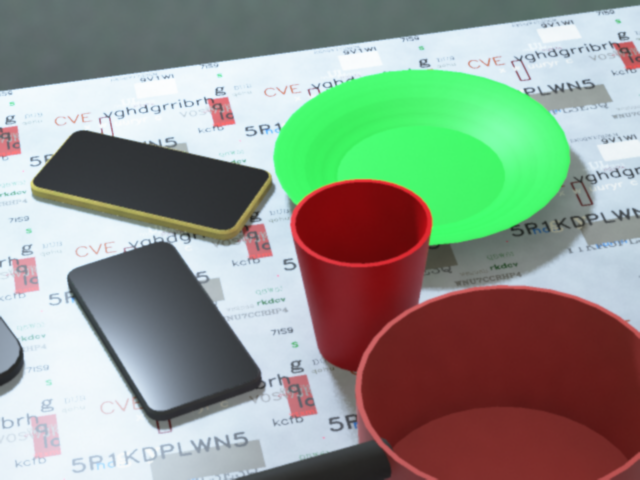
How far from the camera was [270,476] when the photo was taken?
102.2 centimetres

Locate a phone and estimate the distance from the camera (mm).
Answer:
(152, 184), 1384 mm

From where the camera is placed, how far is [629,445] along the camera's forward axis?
3.806ft

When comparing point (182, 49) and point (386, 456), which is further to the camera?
point (182, 49)

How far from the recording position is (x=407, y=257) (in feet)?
3.864

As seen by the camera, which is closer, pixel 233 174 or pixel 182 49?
pixel 233 174

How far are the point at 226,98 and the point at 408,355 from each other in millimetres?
384

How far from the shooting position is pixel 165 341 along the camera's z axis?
4.119ft

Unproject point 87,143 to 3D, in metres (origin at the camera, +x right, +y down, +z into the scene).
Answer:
(-0.165, -0.069, 1.424)

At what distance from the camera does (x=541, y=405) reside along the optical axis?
3.934 ft

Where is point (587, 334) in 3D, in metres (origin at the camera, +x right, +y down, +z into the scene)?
(0.154, 0.054, 1.150)

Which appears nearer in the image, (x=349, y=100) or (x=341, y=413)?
(x=341, y=413)

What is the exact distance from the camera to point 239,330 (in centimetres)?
127.4

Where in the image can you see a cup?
(359, 237)

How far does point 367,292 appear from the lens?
1.186 meters

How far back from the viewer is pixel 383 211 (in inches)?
48.88

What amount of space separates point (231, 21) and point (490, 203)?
467 millimetres

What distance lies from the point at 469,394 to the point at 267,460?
12.7cm

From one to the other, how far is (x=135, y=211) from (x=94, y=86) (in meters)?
0.170
